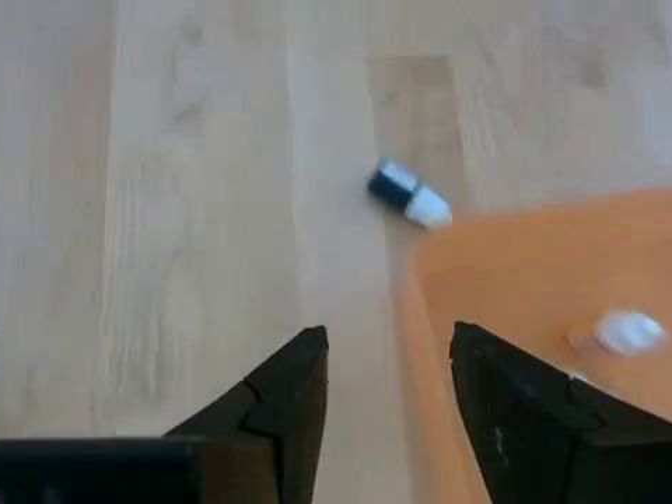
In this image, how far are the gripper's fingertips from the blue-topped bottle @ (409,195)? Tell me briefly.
The distance separating the blue-topped bottle @ (409,195) from the fingertips is 4.9 in.

